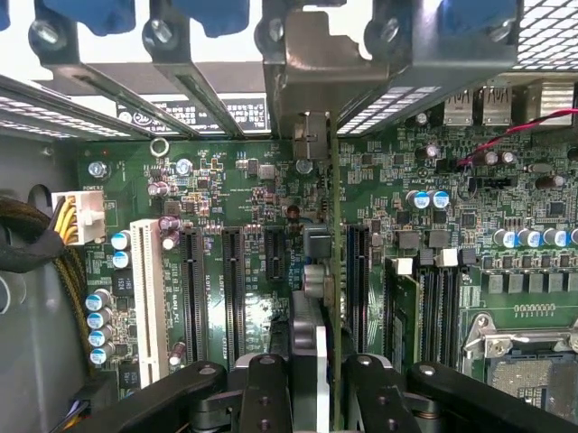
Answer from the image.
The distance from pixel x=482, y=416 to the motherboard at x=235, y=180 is 134 millimetres.
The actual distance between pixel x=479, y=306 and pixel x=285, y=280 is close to 102 millimetres.
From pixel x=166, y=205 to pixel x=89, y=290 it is 58 millimetres.
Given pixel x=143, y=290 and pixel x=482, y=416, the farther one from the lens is pixel x=143, y=290.
